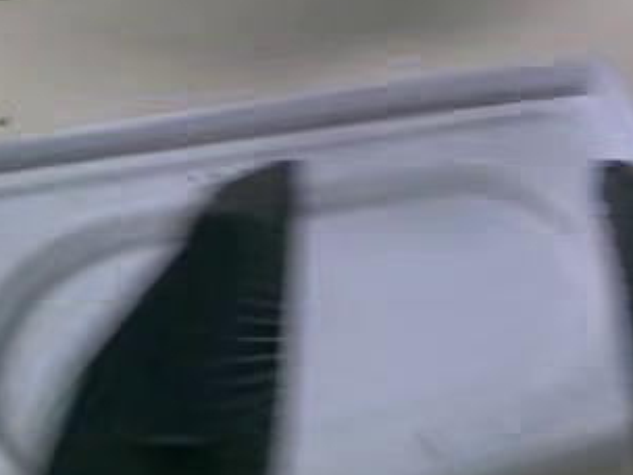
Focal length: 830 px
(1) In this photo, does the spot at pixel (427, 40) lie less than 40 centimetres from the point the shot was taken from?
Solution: Yes.
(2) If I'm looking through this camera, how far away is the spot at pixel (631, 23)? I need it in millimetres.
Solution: Approximately 236 millimetres.
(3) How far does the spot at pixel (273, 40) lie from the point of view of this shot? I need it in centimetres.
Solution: Approximately 22.3 centimetres.
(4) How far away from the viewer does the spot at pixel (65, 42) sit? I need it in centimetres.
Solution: Approximately 21.8 centimetres.
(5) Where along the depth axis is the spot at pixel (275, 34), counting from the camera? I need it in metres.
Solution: Approximately 0.225 metres.
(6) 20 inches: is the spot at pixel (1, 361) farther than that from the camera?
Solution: No.
